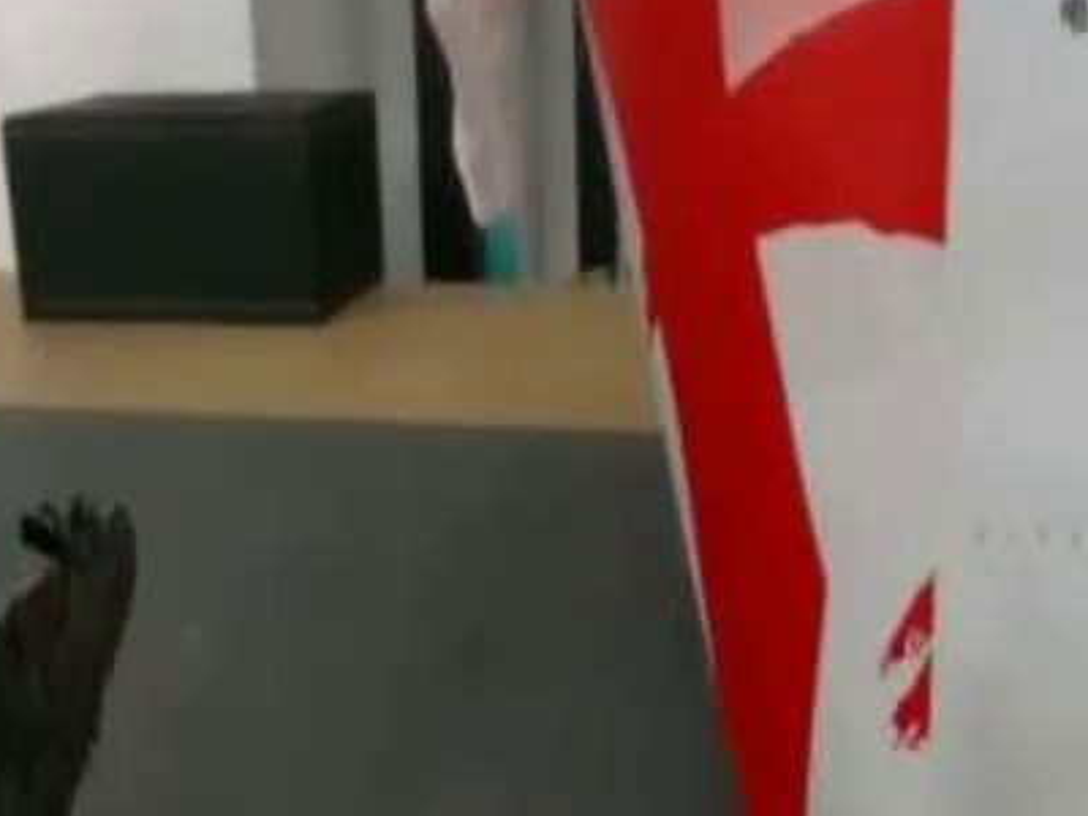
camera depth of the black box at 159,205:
0.79 m
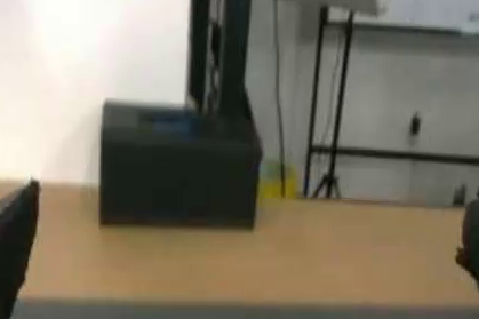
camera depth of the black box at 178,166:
0.68 m
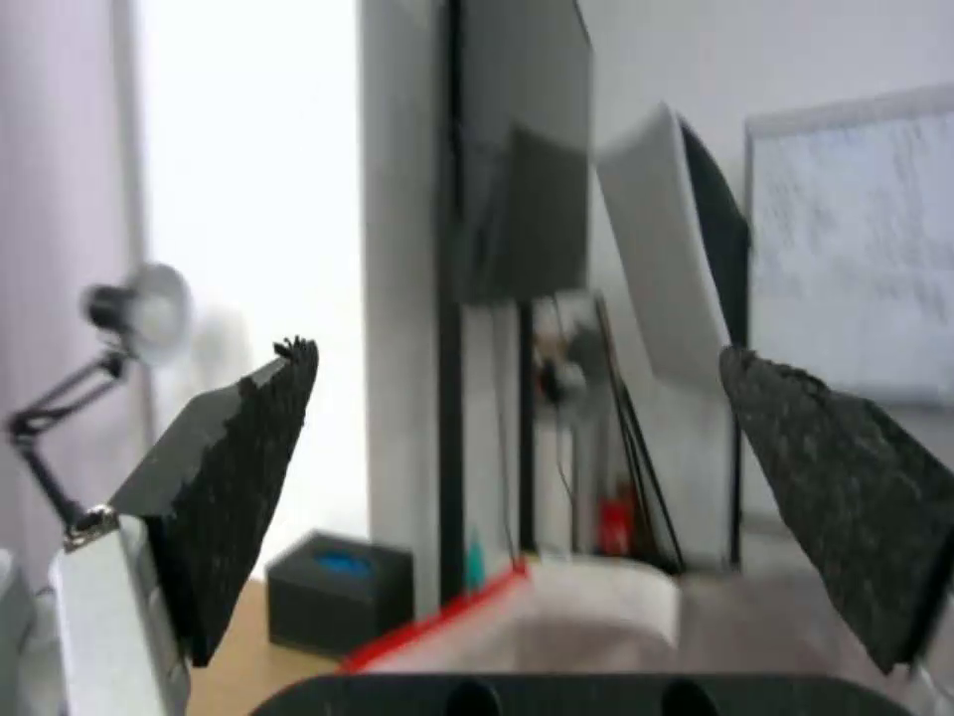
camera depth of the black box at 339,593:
0.69 m
